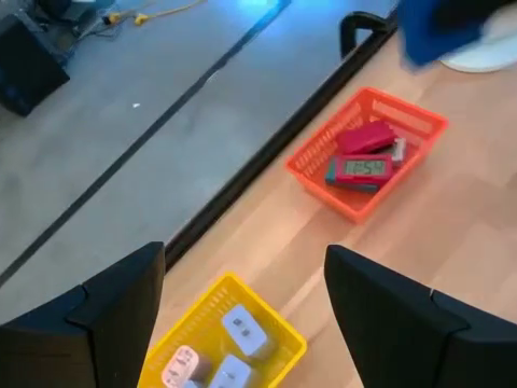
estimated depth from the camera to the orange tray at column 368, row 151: 43.1 cm.
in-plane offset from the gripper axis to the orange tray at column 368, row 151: Right: 18.4 cm / down: 3.8 cm.
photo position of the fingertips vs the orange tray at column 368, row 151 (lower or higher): Lower.
